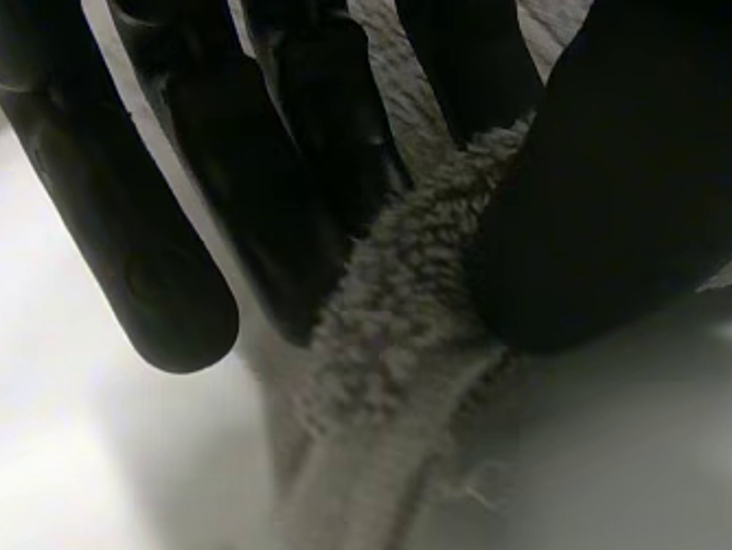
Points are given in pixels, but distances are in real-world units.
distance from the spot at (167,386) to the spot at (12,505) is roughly 4.1 cm
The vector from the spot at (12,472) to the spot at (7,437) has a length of 1.9 cm.
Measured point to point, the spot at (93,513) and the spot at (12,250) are 21.0 cm apart.
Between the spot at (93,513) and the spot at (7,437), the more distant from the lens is the spot at (7,437).
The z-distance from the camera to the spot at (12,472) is 19.4 cm.
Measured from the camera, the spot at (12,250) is 34.6 cm away.
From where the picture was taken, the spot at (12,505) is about 18.2 cm away.
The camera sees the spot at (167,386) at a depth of 18.6 cm.
